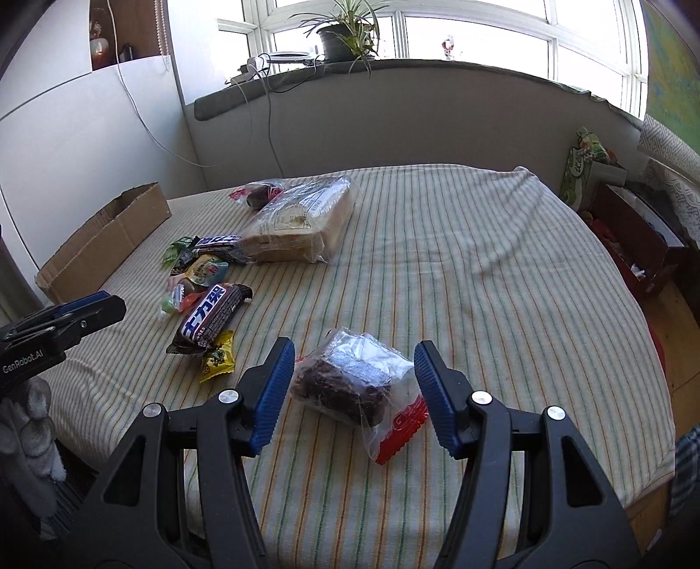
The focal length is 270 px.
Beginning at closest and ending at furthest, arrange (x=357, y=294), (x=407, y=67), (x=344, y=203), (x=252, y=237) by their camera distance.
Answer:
(x=357, y=294) < (x=252, y=237) < (x=344, y=203) < (x=407, y=67)

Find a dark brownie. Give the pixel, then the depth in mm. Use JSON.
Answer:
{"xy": [350, 387], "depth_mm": 112}

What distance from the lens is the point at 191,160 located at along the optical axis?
68.9 cm

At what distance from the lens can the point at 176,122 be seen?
23.07 inches

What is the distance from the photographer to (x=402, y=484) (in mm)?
98

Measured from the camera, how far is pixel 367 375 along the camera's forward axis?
0.115 m

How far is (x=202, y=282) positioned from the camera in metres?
0.213

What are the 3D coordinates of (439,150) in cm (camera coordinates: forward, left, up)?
(63.4, -23.5, 33.3)

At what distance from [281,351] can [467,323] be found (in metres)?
0.120

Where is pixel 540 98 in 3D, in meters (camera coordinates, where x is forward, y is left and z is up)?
(0.473, -0.515, 0.482)

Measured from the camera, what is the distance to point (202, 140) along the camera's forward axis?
0.666 m

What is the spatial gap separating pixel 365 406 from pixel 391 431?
0.058 ft

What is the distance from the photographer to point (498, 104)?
0.521 meters

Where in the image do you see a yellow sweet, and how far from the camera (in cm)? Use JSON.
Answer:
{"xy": [215, 360], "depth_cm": 15.4}

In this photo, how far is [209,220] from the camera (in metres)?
0.327

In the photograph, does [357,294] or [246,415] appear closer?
[246,415]

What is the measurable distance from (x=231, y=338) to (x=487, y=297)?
183 millimetres

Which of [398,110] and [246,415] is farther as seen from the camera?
[398,110]

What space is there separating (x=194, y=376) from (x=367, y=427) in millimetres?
123
